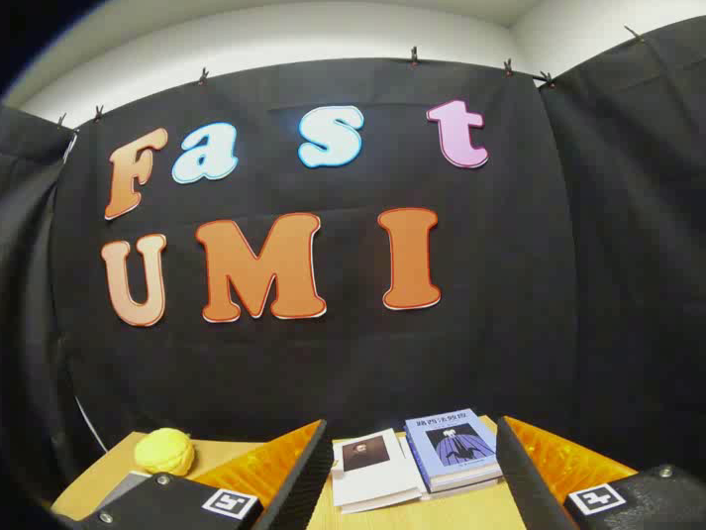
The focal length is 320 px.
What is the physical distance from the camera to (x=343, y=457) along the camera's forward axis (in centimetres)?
60.1

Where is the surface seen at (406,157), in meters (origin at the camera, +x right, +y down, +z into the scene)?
(0.146, -0.371, 0.911)

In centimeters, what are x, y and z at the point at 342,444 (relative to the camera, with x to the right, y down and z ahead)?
(-4.6, 48.1, 66.2)

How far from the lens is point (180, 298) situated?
2.869 ft

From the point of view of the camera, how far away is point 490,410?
0.833 m

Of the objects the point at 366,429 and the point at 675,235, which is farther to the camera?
the point at 366,429

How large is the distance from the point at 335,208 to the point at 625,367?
0.983 m

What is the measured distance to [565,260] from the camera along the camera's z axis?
34.41 inches

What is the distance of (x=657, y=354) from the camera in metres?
0.535

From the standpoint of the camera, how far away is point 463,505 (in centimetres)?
40.5

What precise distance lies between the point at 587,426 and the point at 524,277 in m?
0.607

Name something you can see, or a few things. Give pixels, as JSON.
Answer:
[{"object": "yellow ball", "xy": [164, 452]}]

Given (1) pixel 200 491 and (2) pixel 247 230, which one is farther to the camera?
(2) pixel 247 230

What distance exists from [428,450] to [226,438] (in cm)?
67.8

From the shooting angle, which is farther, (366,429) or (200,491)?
(366,429)

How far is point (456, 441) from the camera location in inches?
20.65

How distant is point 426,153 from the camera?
913 mm

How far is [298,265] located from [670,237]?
1.016 meters
